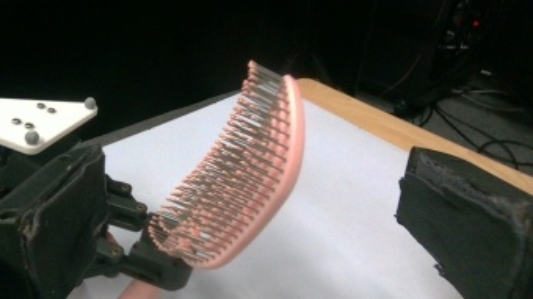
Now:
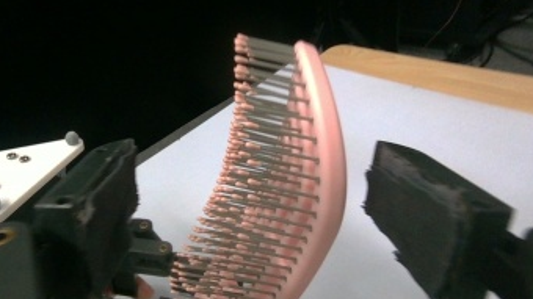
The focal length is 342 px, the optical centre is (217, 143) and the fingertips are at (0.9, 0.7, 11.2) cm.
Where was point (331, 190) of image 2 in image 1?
[284, 187]
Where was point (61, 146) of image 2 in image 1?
[81, 107]
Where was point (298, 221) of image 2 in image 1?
[256, 199]
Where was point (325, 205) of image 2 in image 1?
[277, 194]
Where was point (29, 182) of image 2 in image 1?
[56, 129]
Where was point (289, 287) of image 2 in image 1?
[236, 244]
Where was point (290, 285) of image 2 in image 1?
[237, 243]
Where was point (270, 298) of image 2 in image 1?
[221, 249]
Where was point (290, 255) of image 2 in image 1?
[245, 221]
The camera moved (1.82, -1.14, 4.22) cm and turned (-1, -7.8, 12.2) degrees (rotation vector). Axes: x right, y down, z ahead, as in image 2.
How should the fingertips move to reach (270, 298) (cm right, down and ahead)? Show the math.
In image 1: (221, 249)
Lens distortion: small
With the camera's turn undone = (221, 249) rotated by (1, 7.8, -12.2) degrees = (289, 236)
Shift in y = 236 − 298 = -62 px
Pixels from centre = 236 − 143 = 93 px
Depth = (focal length × move down − pixels from centre × move ahead) ÷ shift = (342 × (-1.14) − 93 × 4.22) ÷ (-62) = (-389.88 − 392.46) ÷ (-62) = -782.34 ÷ (-62) = 12.6 cm
Right of the camera = (x − centre x) × depth ÷ focal length = (270 − 217) × 12.6 ÷ 342 = 2.0 cm
Down from the camera = (y − centre y) × depth ÷ focal length = (298 − 143) × 12.6 ÷ 342 = 5.7 cm
From the fingertips = (right, down, depth) − fingertips = (2.0, 5.7, 12.6) − (0.9, 0.7, 11.2) = (1.1, 5.0, 1.4) cm
If I closed now, would that point be between the fingertips? no
